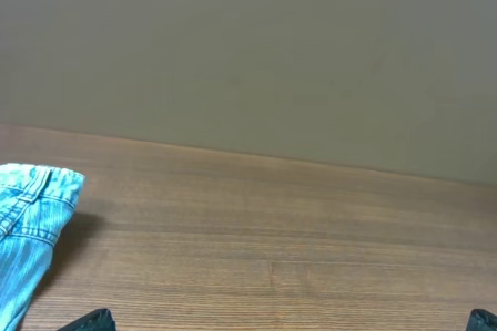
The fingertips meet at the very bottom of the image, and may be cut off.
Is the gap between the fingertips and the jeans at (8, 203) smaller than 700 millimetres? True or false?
true
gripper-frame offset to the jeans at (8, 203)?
240 millimetres left, then 62 millimetres down, then 197 millimetres forward
